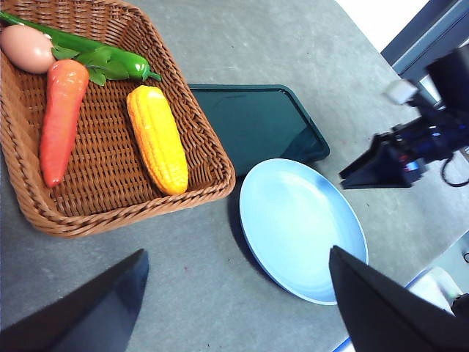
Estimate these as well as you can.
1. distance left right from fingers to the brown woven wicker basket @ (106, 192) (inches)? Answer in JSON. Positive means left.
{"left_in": 5.3}
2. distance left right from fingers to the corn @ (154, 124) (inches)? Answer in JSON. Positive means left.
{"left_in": 3.6}
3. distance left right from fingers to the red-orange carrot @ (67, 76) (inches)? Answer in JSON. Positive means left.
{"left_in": 6.8}
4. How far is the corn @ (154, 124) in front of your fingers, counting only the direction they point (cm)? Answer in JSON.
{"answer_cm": 24.2}
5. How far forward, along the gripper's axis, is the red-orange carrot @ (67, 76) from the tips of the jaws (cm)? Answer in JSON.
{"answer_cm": 24.2}
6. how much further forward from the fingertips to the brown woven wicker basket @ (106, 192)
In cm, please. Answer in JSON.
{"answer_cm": 20.0}
